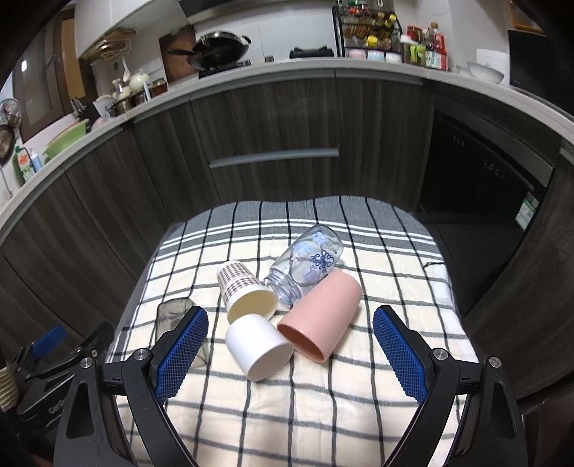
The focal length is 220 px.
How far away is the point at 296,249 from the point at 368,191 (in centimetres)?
79.6

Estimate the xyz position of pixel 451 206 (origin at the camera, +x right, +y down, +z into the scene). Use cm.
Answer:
(58.2, -14.9, 64.2)

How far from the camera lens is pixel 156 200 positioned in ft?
3.478

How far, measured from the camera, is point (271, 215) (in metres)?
0.485

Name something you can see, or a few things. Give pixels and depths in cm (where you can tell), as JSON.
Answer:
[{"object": "pink cup", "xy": [319, 316], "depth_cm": 23.5}, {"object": "white cup", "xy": [260, 346], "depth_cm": 21.7}, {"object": "cloth", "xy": [323, 413], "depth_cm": 20.7}, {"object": "clear printed bottle", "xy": [305, 264]}, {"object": "plaid cup", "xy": [244, 291], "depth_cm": 27.0}]

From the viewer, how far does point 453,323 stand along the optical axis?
255 millimetres

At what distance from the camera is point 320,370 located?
24.9 cm

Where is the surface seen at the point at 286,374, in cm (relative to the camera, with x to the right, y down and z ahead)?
(-0.6, 16.2, 25.0)

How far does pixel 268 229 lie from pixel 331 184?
0.618 m

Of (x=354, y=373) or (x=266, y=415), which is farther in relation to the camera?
(x=354, y=373)

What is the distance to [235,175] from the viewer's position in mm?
973

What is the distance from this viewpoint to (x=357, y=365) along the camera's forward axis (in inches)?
9.70

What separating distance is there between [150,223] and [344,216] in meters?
1.042

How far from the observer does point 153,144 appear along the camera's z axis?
0.846 m

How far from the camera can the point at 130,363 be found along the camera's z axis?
0.061m

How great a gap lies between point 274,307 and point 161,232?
1.110 metres

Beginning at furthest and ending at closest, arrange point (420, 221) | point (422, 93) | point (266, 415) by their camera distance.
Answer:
point (420, 221), point (422, 93), point (266, 415)

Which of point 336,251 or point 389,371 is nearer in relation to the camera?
point 389,371
